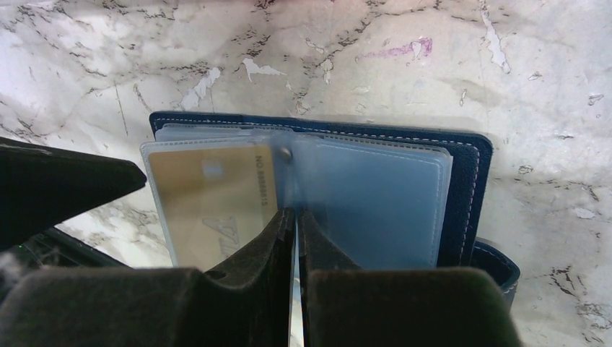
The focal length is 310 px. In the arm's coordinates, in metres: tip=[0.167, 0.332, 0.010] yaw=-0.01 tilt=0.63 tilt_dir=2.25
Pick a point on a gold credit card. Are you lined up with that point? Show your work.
Gold credit card: pixel (215, 181)
Spot straight below the gripper: (301, 210)
Error right in the picture: about -0.034 m
Error up in the picture: about 0.018 m
Picture right, in the arm's axes = (cos(yaw), sin(yaw)) = (cos(-0.01), sin(-0.01)) = (1.000, -0.010)
Picture up, in the arm's axes = (-sin(yaw), cos(yaw)) = (0.010, 1.000)
Move = error right * picture right + error up * picture up = -0.034 * (1.000, -0.010) + 0.018 * (0.010, 1.000) = (-0.034, 0.018) m
New position = tip + move = (0.167, 0.332) + (-0.034, 0.018) = (0.133, 0.350) m
Distance to move = sqrt((-0.034)^2 + 0.018^2) = 0.038 m
Lined up (within 0.02 m)? 0.038 >= 0.02, so no
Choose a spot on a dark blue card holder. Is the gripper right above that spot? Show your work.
Dark blue card holder: pixel (466, 252)
Spot straight below the gripper: (301, 210)
Error right in the picture: about 0.073 m
Error up in the picture: about 0.007 m (measured parallel to the ground, though from here the point appears below the landing spot)
Picture right, in the arm's axes = (cos(yaw), sin(yaw)) = (cos(-0.01), sin(-0.01)) = (1.000, -0.010)
Picture up, in the arm's axes = (-sin(yaw), cos(yaw)) = (0.010, 1.000)
Move = error right * picture right + error up * picture up = 0.073 * (1.000, -0.010) + 0.007 * (0.010, 1.000) = (0.073, 0.006) m
New position = tip + move = (0.167, 0.332) + (0.073, 0.006) = (0.240, 0.338) m
Distance to move = sqrt(0.073^2 + 0.006^2) = 0.073 m
Lined up (within 0.02 m)? 0.073 >= 0.02, so no
